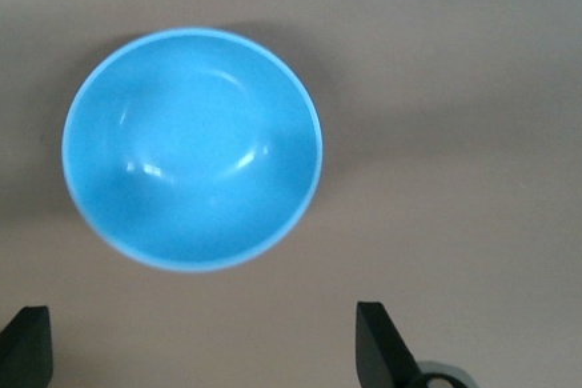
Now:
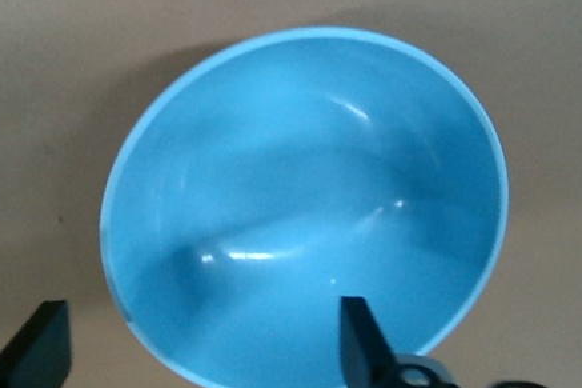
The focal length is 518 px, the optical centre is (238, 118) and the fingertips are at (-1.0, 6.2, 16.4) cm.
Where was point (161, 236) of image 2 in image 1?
[105, 156]
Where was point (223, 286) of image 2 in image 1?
[148, 193]
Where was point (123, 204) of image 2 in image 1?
[79, 130]
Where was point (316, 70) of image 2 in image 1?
[215, 57]
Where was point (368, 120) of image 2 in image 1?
[247, 96]
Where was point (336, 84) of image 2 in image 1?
[229, 69]
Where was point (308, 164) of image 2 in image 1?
[208, 118]
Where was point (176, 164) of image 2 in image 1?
[117, 108]
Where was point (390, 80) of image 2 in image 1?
[261, 73]
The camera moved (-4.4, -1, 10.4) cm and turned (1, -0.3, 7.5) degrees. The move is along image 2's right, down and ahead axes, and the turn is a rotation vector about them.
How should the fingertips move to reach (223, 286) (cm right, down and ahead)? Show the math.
Same point in image 1: (148, 193)
Lens distortion: small
Corrected for the turn = (148, 193) rotated by (-1, 0.3, -7.5) degrees = (162, 213)
Disparity in y = 213 - 286 = -73 px
Pixels from centre = 213 - 118 = 95 px
Depth = (focal length * move down - pixels from centre * move ahead) / disparity = (518 * (-1) - 95 * 10.4) / (-73) = (-518 - 988) / (-73) = -1506 / (-73) = 20.6 cm
Right of the camera = (x - centre x) * depth / focal length = (223 - 238) * 20.6 / 518 = -0.6 cm
Down from the camera = (y - centre y) * depth / focal length = (286 - 118) * 20.6 / 518 = 6.7 cm
Offset = (right, down, depth) - fingertips = (-0.6, 6.7, 20.6) - (-1.0, 6.2, 16.4) = (0.4, 0.5, 4.2) cm
Would the fingertips close on that exact spot? no
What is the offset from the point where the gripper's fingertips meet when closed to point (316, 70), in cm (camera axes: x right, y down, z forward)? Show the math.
Same point in image 1: (215, 57)
Lens distortion: small
Corrected for the turn = (215, 57) rotated by (-1, 0.3, -7.5) degrees = (211, 69)
Disparity in x = 211 - 316 = -105 px
Pixels from centre = 211 - 238 = -27 px
Depth = (focal length * move right - pixels from centre * move ahead) / disparity = (518 * (-4.4) - (-27) * 10.4) / (-105) = (-2279.2 - (-280.8)) / (-105) = -1998.4 / (-105) = 19.0 cm
Right of the camera = (x - centre x) * depth / focal length = (316 - 238) * 19.0 / 518 = 2.9 cm
Down from the camera = (y - centre y) * depth / focal length = (70 - 118) * 19.0 / 518 = -1.8 cm
Offset = (right, down, depth) - fingertips = (2.9, -1.8, 19.0) - (-1.0, 6.2, 16.4) = (3.9, -8.0, 2.6) cm
Would the fingertips close on that exact spot? no
